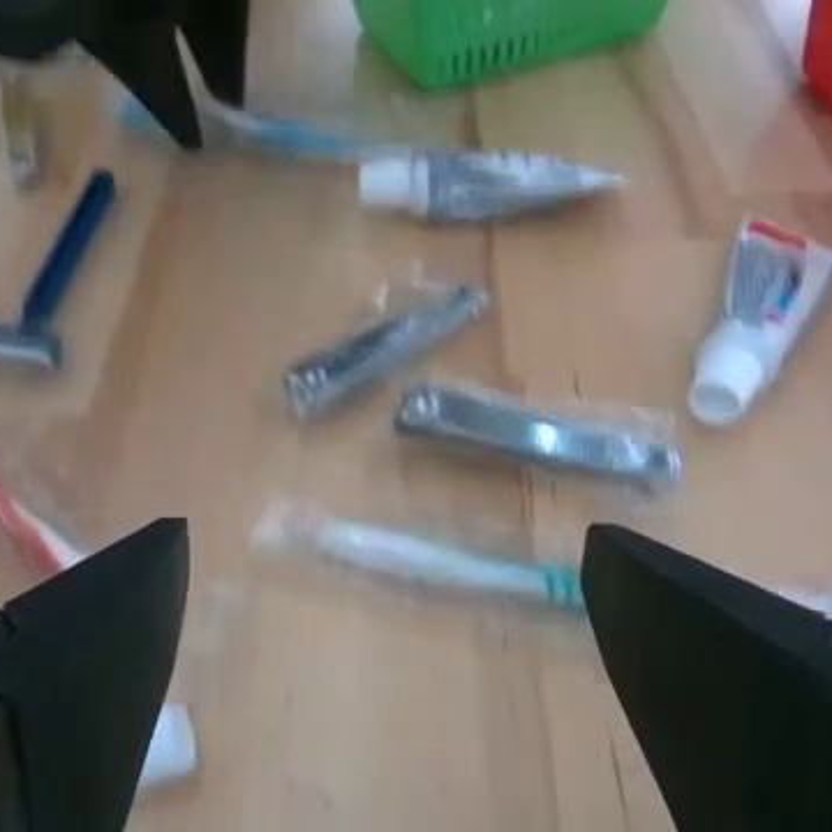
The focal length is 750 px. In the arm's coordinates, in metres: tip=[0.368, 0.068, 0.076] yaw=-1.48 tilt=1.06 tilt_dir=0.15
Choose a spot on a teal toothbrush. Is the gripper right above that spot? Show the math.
Teal toothbrush: at (428, 555)
Where the gripper would land: (415, 739)
Gap right in the picture: about 0.007 m
Gap up in the picture: about 0.044 m
Picture right, in the arm's axes = (cos(yaw), sin(yaw)) = (cos(-1.48), sin(-1.48)) = (0.091, -0.996)
Picture up, in the arm's axes = (-sin(yaw), cos(yaw)) = (0.996, 0.091)
Move = gap right * picture right + gap up * picture up = 0.007 * (0.091, -0.996) + 0.044 * (0.996, 0.091) = (0.044, -0.003) m
Goal = tip + move = (0.368, 0.068) + (0.044, -0.003) = (0.412, 0.065) m
Length of the move = sqrt(0.044^2 + (-0.003)^2) = 0.044 m
Lined up (within 0.02 m)? 0.044 >= 0.02, so no
